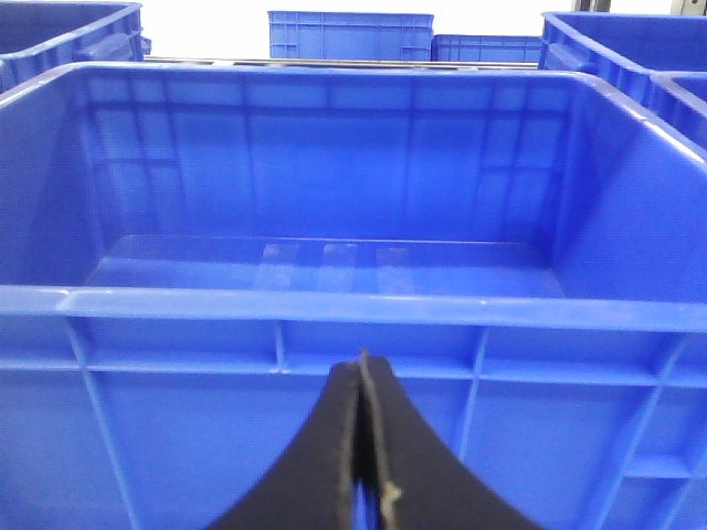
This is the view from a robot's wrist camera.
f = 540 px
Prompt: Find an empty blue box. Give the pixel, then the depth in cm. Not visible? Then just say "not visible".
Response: <331, 303>, 17.7 cm

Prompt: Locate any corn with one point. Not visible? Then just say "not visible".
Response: not visible

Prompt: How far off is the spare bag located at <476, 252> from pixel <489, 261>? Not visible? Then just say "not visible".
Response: not visible

